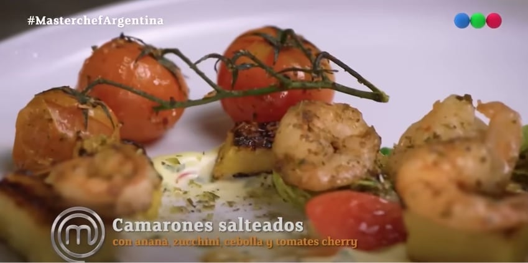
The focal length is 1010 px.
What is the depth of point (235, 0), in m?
0.42
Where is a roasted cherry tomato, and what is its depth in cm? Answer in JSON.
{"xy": [264, 79], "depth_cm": 33.3}
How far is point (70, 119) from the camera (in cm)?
30.2
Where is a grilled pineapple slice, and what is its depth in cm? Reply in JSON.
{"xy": [246, 150], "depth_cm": 30.9}
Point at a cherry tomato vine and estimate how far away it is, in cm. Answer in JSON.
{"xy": [235, 68], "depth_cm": 30.2}
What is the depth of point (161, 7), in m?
0.41
